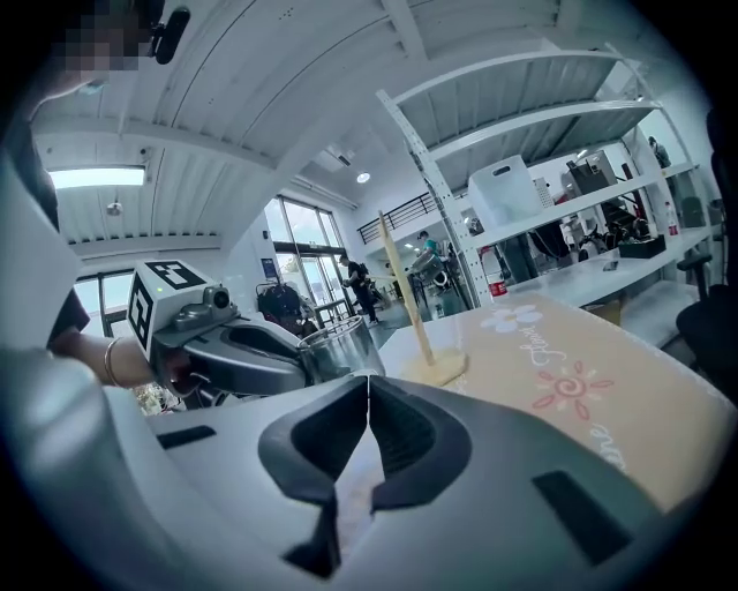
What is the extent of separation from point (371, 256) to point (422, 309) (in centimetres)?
384.8

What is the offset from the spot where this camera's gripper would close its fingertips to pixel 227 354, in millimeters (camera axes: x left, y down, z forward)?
(99, -5, 0)

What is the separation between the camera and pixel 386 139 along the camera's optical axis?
3.95m

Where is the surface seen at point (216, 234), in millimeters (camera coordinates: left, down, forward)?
(2669, -1008, 2421)

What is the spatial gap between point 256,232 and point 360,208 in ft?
14.14

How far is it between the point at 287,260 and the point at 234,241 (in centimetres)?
155.6

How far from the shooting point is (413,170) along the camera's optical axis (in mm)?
5086

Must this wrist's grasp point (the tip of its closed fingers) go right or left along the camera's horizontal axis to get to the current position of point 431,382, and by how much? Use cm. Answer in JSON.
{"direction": "right", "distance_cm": 12.7}

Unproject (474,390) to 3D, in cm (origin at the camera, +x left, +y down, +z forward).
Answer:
(-17.2, 15.9, 23.2)

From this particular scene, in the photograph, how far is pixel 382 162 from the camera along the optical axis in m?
4.95

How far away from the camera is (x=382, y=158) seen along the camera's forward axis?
15.591ft

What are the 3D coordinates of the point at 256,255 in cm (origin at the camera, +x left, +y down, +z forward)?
(223.1, -73.0, 312.8)

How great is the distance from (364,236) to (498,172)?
6.36 meters

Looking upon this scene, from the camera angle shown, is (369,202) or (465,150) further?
(369,202)

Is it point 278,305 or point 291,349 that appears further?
point 278,305

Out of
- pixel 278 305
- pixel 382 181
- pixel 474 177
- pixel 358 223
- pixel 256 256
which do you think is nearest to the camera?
pixel 474 177

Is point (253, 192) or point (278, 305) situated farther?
point (278, 305)

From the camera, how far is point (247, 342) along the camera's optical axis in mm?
152

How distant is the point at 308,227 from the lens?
493.0 centimetres

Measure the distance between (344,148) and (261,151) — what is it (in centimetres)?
353.9

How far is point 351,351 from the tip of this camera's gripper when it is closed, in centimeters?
1.5

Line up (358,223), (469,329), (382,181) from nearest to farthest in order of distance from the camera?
(469,329)
(382,181)
(358,223)

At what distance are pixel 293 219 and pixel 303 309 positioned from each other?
2771 millimetres

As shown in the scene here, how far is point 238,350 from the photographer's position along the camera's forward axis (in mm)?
116

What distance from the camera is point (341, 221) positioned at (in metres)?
6.05

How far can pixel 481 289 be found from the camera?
2.061ft

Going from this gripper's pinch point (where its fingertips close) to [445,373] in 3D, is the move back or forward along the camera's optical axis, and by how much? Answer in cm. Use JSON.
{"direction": "forward", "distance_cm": 19.5}
